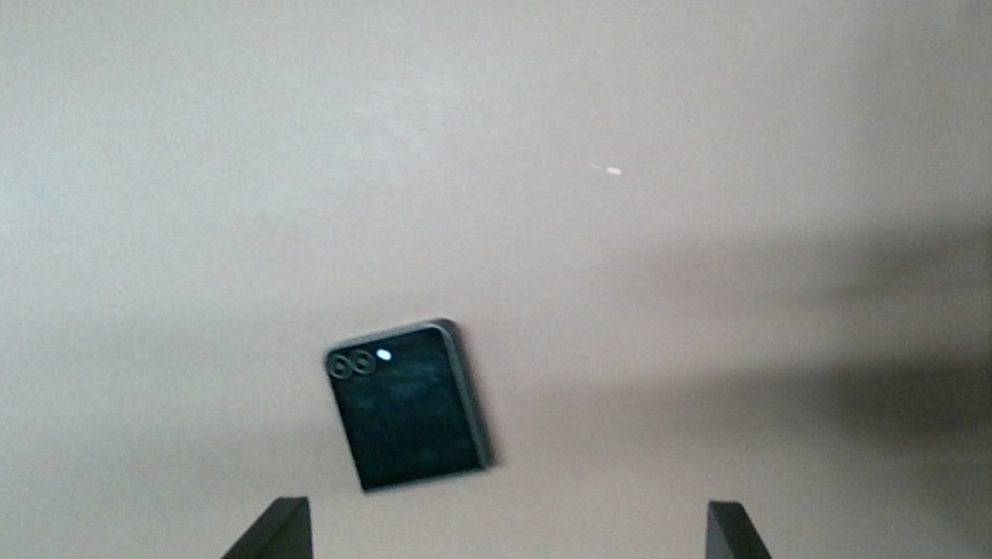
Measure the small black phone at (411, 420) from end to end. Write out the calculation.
Actual span ≈ 8.3 cm
Opposite edges: (387, 331), (428, 478)
Span in the image = √((428 - 387)² + (478 - 331)²) = 153 px
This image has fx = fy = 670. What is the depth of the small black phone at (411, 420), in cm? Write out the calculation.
Depth = focal length × actual span / span in the image = 670 × 8.3 / 153 = 36.3 cm
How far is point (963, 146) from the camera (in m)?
0.303
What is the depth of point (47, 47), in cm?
36.6
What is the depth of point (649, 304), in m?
0.336
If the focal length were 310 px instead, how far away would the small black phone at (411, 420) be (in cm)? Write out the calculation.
Depth = focal length × actual span / span in the image = 310 × 8.3 / 153 = 16.8 cm
